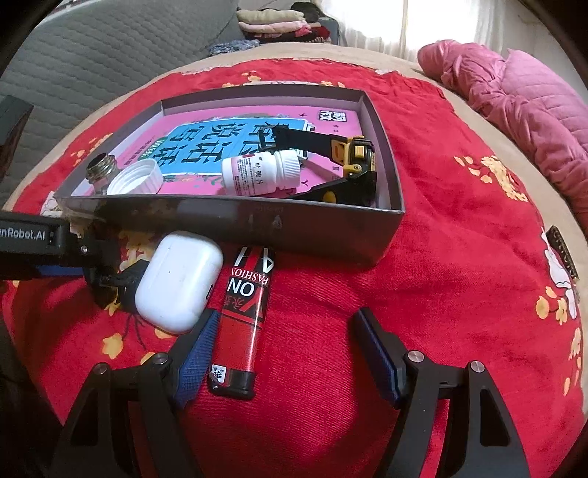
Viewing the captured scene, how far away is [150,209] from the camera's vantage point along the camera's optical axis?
0.116 metres

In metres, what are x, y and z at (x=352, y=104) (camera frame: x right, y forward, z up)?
(0.077, 0.231, 0.183)

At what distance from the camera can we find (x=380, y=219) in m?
0.095

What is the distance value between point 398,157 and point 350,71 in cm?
39.6

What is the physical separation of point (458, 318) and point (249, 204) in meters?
0.123

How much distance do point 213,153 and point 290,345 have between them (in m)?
0.166

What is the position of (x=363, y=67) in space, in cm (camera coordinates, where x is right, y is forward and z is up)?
(20.5, 45.1, 51.3)

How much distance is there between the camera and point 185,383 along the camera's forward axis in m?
0.065

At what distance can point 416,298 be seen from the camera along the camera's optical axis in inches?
4.06

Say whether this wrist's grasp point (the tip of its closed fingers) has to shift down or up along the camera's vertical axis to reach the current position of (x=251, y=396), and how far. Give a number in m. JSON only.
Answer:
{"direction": "down", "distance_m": 0.027}

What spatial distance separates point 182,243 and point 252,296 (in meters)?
0.050

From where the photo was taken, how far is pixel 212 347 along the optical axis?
95 millimetres

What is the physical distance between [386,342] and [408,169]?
0.508 feet

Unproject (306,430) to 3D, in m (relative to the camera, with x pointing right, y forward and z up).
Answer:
(0.007, 0.074, -0.076)

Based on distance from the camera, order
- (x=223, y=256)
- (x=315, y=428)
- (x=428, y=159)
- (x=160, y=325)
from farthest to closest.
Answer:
(x=428, y=159)
(x=223, y=256)
(x=160, y=325)
(x=315, y=428)

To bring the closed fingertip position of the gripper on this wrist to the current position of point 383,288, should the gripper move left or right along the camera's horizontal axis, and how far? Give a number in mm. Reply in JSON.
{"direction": "right", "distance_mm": 47}

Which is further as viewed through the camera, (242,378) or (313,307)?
(313,307)

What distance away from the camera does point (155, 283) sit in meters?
0.104

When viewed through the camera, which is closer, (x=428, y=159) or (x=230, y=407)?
(x=230, y=407)

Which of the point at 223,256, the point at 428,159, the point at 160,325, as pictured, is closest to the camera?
the point at 160,325

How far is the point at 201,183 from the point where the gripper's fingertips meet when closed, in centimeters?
11.3

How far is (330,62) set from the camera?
462mm

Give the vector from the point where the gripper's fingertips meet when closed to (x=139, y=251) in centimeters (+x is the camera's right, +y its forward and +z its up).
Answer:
(-10.5, 0.3, 3.7)

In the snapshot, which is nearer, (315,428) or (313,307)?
(315,428)

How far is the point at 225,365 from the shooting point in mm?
91

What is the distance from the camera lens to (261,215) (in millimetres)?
105

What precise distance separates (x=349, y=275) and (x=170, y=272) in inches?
3.72
